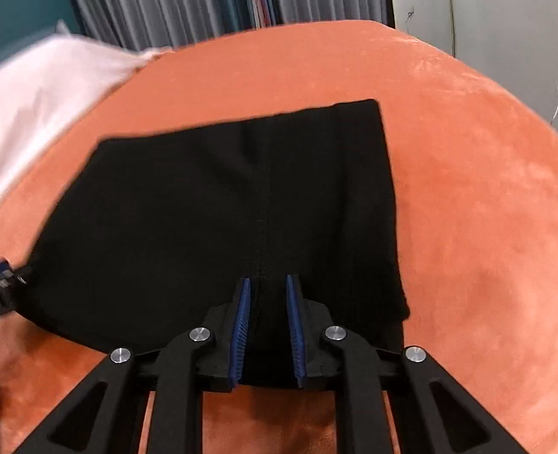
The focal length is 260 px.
In this image, the depth of the spot at pixel (193, 14) is roughly 1.36 m.
In the depth comparison of the spot at pixel (343, 35) and the spot at pixel (433, 174), the closer one is the spot at pixel (433, 174).
Seen from the camera, the spot at pixel (209, 53) lies at a depth of 0.74 m.
The spot at pixel (453, 59) is at a depth of 0.41 m.
The distance between the lens and the spot at pixel (131, 86) is 0.68 m.
The distance between the lens and the spot at pixel (406, 220) is 0.16 m.
The spot at pixel (209, 53) and the spot at pixel (433, 174) sit about 0.86 m from each other.
